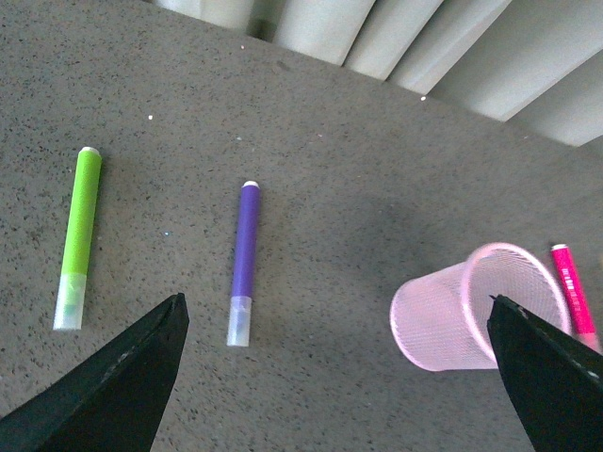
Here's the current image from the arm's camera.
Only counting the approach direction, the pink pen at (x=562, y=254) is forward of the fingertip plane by 27.5 cm.
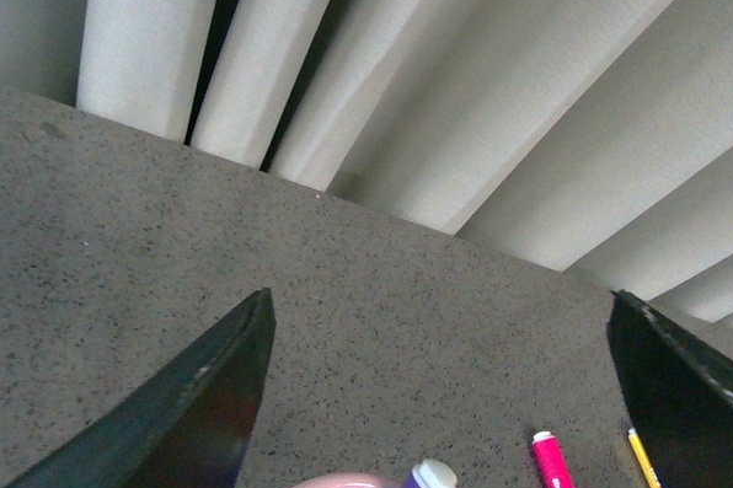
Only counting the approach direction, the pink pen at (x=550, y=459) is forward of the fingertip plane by 11.2 cm.
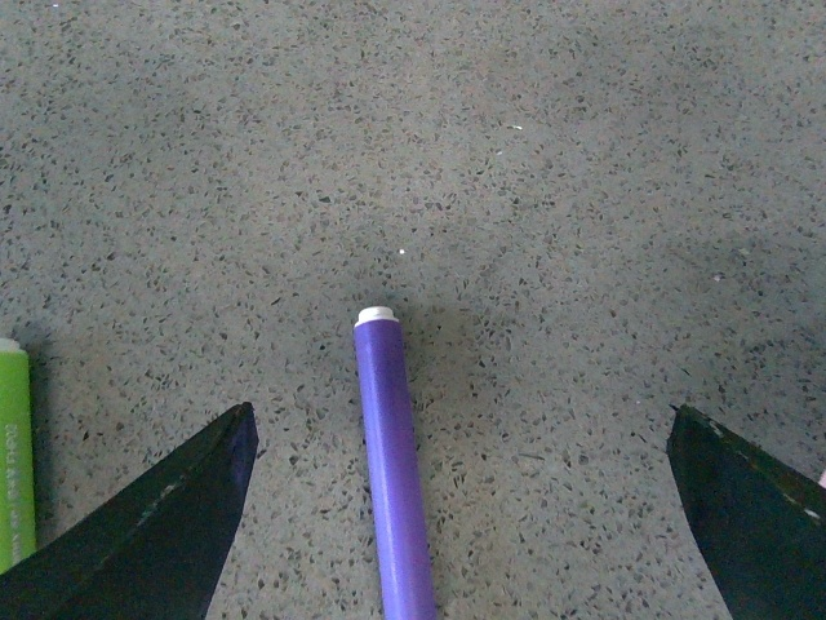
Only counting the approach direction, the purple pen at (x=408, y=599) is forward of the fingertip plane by 0.8 cm.
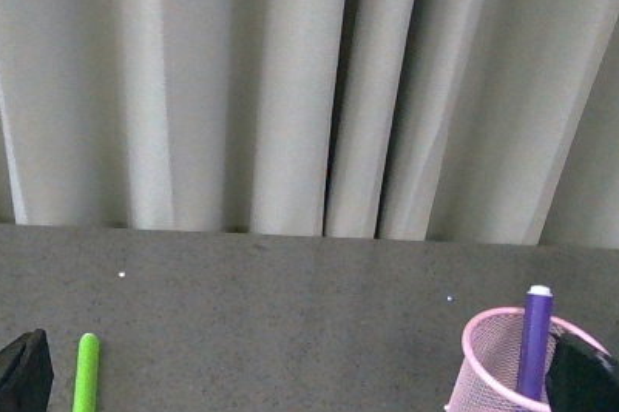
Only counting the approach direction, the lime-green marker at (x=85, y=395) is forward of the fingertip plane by 24.3 cm.
